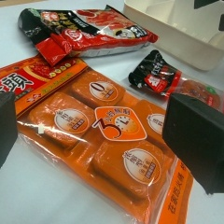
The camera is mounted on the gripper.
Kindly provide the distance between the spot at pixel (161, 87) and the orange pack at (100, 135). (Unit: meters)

0.153 meters

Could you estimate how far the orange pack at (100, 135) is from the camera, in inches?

7.8 inches

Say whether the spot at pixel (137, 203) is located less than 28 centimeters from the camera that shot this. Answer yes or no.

yes

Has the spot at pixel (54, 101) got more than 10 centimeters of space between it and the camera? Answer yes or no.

yes

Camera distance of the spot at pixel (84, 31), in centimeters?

35.3 centimeters

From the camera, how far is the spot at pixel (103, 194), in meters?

0.179 meters

